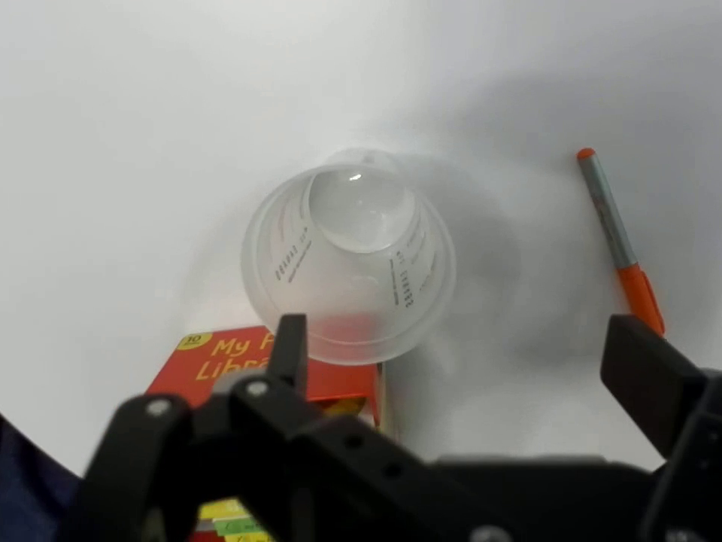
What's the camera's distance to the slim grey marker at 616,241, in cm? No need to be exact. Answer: About 33 centimetres.
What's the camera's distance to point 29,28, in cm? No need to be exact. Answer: About 32 centimetres.
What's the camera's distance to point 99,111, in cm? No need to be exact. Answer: About 33 centimetres.
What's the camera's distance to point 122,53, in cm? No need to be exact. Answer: About 32 centimetres.
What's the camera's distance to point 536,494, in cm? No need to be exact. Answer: About 9 centimetres.
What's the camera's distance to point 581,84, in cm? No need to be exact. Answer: About 31 centimetres.
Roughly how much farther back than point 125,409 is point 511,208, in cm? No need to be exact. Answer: About 23 centimetres.
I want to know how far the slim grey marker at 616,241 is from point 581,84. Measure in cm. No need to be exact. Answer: About 9 centimetres.
